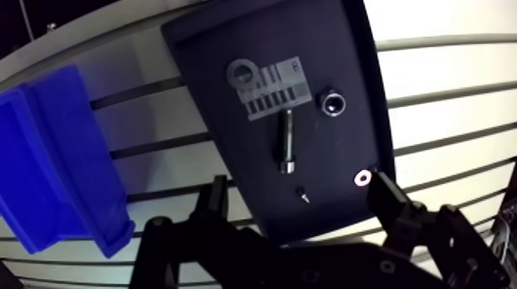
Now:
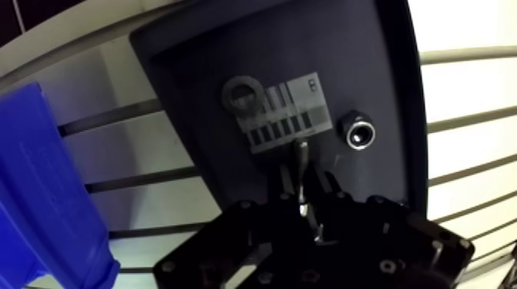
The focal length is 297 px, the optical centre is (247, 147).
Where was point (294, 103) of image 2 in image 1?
[281, 80]
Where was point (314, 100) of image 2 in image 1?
[296, 78]
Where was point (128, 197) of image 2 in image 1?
[147, 163]
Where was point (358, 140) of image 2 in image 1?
[332, 108]
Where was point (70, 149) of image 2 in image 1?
[100, 121]
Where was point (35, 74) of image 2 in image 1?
[74, 58]
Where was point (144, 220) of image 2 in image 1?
[159, 184]
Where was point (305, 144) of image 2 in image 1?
[289, 111]
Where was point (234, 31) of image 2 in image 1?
[236, 26]
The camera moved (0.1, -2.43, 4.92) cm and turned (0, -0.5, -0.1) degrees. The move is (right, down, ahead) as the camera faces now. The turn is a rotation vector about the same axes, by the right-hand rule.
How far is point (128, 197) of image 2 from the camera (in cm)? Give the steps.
Match in image 1: (147, 163)
Lens distortion: too large to triangulate
Depth by eye ≈ 20.4 cm
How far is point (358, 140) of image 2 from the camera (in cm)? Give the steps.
Match in image 1: (332, 108)
Lens distortion: too large to triangulate
Depth by eye ≈ 16.1 cm
